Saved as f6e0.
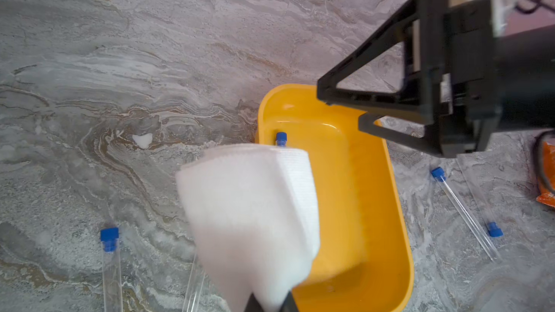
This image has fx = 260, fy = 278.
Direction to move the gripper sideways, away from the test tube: left.
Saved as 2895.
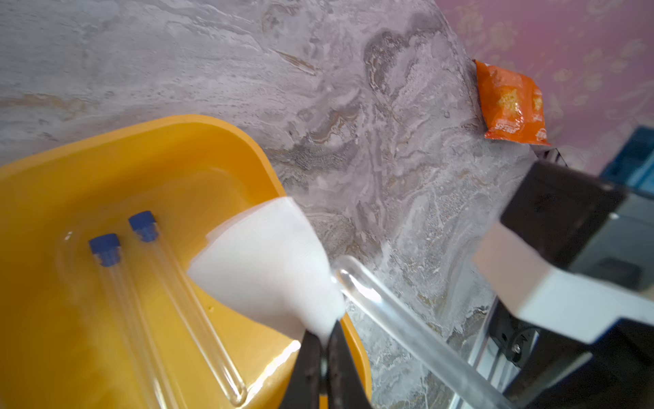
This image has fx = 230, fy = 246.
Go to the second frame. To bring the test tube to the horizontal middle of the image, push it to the right.
